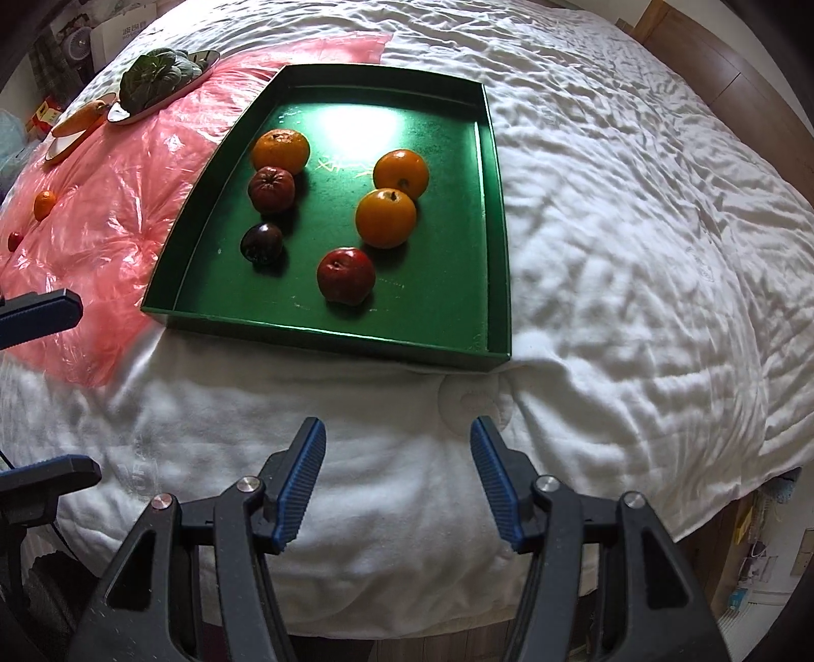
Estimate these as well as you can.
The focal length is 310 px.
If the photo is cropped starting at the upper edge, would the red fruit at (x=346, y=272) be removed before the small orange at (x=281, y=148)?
No
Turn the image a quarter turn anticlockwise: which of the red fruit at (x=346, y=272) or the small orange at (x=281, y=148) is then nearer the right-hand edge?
The red fruit
